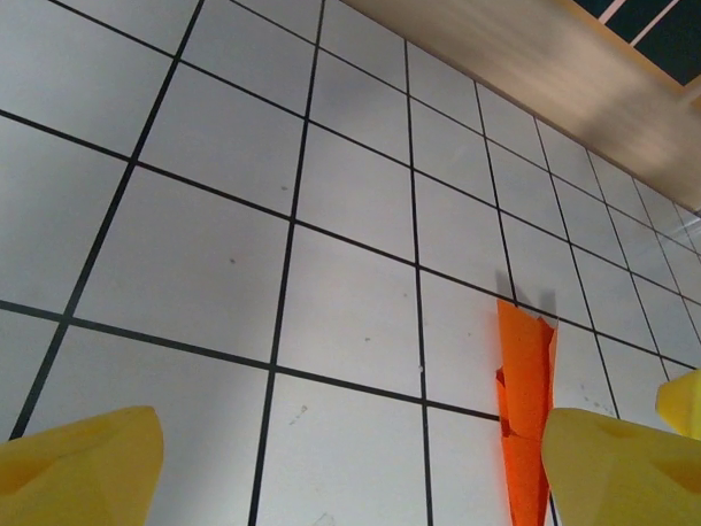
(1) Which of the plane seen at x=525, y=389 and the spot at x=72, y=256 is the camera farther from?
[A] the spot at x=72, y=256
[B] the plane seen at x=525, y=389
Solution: B
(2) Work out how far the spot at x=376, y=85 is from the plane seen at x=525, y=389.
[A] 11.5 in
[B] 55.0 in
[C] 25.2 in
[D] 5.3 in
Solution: A
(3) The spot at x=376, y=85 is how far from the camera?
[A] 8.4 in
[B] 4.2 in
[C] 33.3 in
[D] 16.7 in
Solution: D
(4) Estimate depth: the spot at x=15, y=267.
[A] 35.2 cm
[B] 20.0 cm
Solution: B
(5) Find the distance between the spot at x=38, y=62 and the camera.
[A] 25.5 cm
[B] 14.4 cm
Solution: A
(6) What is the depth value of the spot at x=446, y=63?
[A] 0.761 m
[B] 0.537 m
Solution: B
